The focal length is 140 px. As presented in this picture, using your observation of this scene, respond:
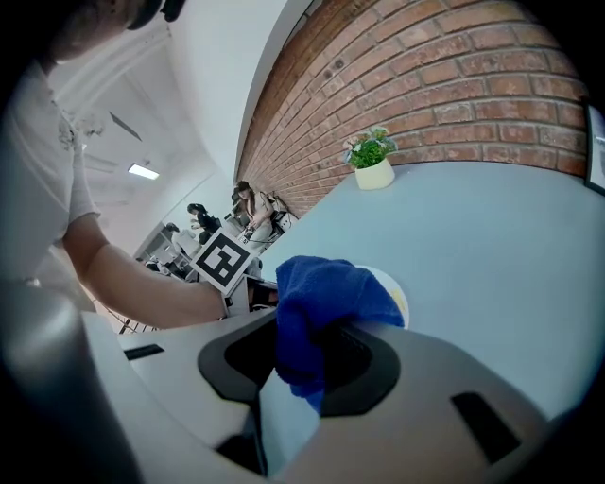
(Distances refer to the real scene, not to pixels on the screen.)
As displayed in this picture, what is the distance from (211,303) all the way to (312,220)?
44.0 cm

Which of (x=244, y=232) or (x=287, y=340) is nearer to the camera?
(x=287, y=340)

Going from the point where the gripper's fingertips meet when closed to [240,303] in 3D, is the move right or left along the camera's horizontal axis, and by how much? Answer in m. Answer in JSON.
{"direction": "left", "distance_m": 0.068}

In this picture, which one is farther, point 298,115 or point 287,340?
point 298,115

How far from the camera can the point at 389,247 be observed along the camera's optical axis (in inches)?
10.07

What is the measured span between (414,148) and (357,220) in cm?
35.4

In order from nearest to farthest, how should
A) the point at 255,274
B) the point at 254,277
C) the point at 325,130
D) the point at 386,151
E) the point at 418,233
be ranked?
the point at 254,277, the point at 255,274, the point at 418,233, the point at 386,151, the point at 325,130

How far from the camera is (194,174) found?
10.922 feet

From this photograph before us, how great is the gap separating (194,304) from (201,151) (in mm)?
4958

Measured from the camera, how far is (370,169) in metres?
0.40

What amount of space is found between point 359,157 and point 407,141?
0.20m

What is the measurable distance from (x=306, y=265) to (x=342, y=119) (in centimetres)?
68.1

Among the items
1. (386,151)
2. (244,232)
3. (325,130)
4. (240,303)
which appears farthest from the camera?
(244,232)

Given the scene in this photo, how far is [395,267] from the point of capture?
22.0 centimetres

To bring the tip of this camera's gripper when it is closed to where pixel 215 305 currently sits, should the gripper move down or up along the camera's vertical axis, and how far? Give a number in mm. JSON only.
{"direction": "down", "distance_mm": 27}

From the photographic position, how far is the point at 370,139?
1.163 feet

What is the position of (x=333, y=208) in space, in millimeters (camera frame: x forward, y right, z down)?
(508, 108, -118)

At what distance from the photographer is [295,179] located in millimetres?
1212

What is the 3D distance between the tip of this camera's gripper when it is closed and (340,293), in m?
0.04

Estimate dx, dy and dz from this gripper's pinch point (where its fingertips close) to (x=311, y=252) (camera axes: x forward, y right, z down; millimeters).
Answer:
(287, 29, -20)

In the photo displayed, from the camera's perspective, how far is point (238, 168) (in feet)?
8.09

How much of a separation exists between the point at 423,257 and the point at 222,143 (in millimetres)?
2321

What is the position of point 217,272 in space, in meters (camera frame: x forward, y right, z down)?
(0.157, -0.103, 0.038)

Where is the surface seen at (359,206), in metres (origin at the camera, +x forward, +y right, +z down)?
(0.417, 0.173, -0.106)

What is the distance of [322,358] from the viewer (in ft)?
0.28

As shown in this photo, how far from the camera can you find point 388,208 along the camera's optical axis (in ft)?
1.10

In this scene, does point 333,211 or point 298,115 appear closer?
point 333,211
